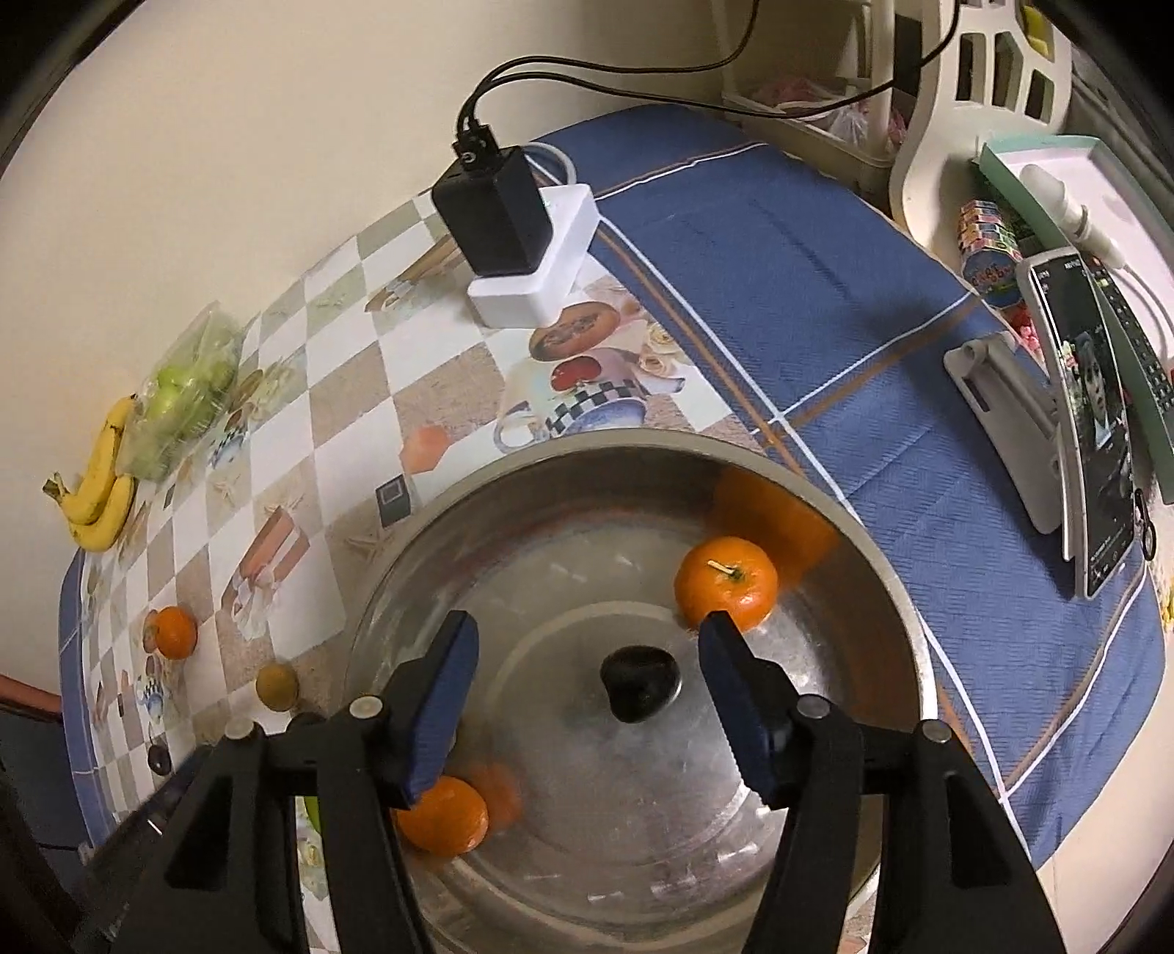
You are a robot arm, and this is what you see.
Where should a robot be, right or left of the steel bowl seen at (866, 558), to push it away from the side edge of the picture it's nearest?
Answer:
Right
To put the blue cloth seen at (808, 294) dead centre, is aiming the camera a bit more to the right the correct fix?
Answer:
Yes
